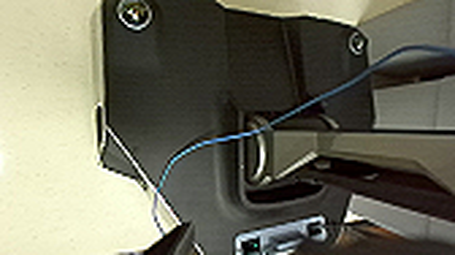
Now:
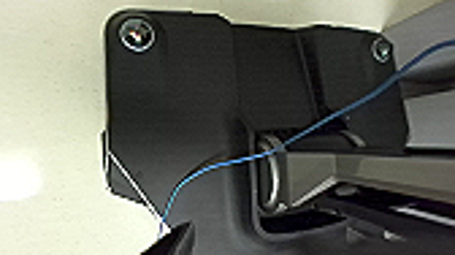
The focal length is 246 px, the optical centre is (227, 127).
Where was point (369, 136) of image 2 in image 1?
[342, 120]
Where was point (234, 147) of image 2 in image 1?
[224, 126]
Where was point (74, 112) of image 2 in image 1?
[57, 87]
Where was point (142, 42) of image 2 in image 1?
[139, 20]
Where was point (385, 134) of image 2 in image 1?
[356, 119]
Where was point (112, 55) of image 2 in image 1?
[109, 31]
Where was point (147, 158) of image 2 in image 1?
[143, 134]
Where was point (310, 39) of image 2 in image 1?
[294, 28]
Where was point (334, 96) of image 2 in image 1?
[314, 83]
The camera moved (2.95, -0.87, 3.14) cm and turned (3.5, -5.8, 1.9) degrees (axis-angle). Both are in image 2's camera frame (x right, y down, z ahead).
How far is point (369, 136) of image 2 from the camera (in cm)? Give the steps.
Same point in image 1: (342, 120)
Lens distortion: small
Without the rotation = (342, 120) rotated by (-3.5, 5.8, -1.9) degrees = (374, 131)
Shift in x = 374 - 369 = 5 px, too small to triangulate
Depth by eye ≈ 53.6 cm
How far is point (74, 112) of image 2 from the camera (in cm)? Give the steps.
Same point in image 1: (57, 87)
Lens distortion: small
Without the rotation = (57, 87) rotated by (-3.5, 5.8, -1.9) degrees = (92, 109)
Shift in x = 92 - 74 = 18 px
Pixels from centre = 92 - 227 = -135 px
Depth = (focal length * move right - pixels from centre * move ahead) / shift = (246 * 2.95 - (-135) * 3.14) / 18 = (725.7 - (-423.9)) / 18 = 1149.6 / 18 = 63.9 cm
